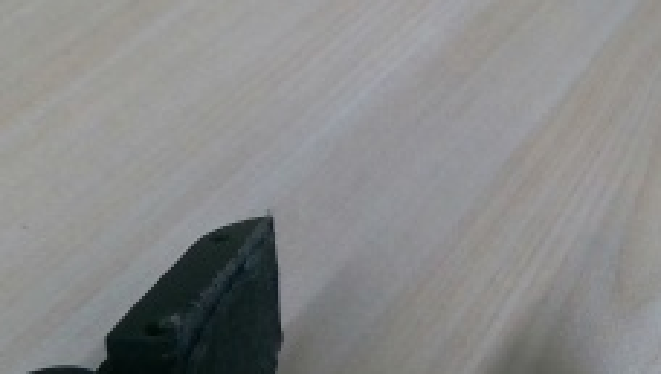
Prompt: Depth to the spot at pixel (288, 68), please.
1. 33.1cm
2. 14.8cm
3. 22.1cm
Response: 2

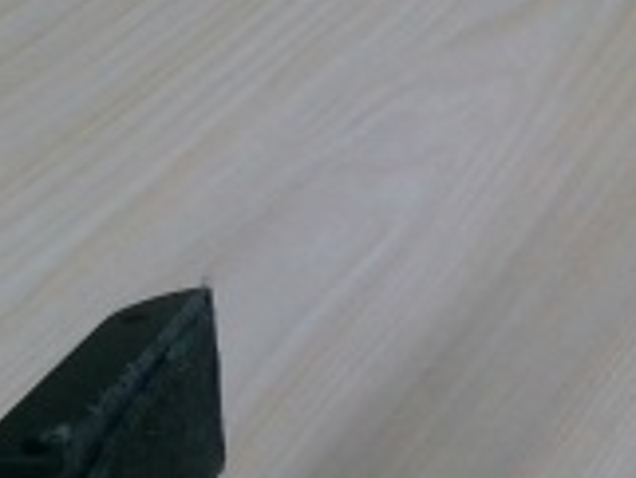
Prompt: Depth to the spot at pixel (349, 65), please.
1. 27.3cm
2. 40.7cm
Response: 1

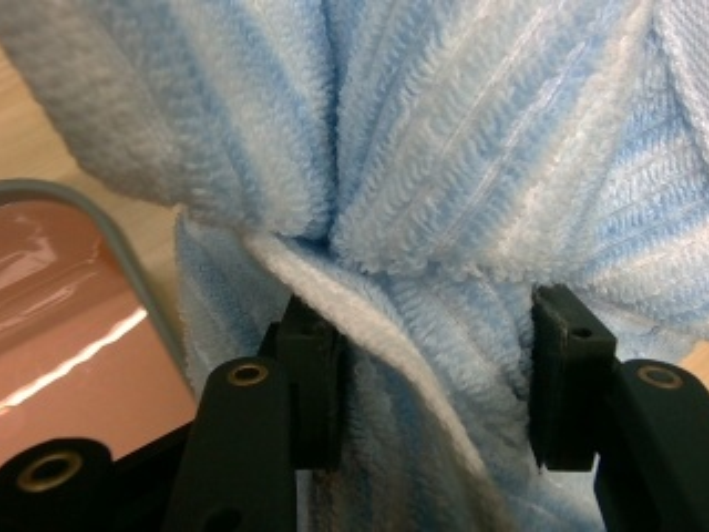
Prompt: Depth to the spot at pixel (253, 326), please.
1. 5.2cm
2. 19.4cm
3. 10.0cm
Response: 3

